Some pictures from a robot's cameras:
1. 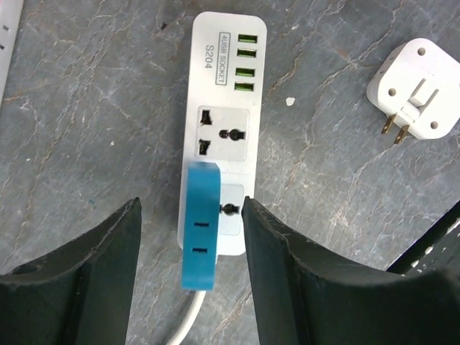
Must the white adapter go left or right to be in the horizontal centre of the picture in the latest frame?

left

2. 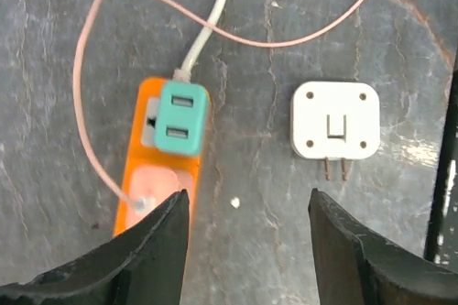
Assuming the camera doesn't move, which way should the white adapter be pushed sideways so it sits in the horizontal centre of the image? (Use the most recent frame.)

left

